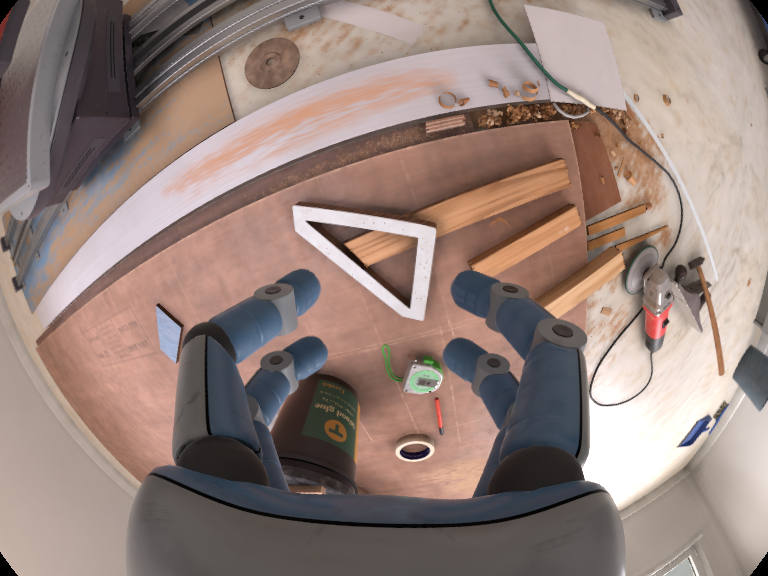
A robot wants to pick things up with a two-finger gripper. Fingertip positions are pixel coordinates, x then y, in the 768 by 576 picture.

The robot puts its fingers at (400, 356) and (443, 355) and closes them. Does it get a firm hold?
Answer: Yes

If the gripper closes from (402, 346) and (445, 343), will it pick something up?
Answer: No

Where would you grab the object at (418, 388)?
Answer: [[400, 369], [445, 371]]

